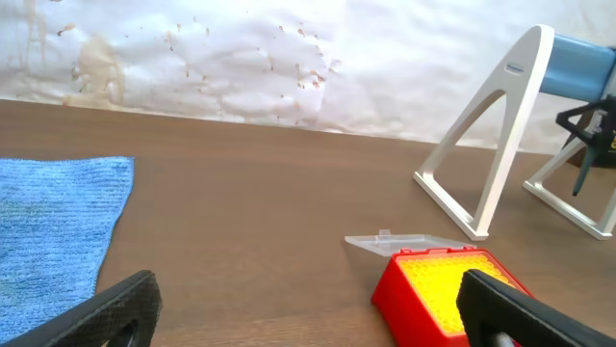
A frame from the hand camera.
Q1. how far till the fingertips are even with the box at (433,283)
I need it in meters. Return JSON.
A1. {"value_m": 0.138}

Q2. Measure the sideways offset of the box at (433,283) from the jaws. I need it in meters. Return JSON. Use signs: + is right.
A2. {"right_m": 0.107}

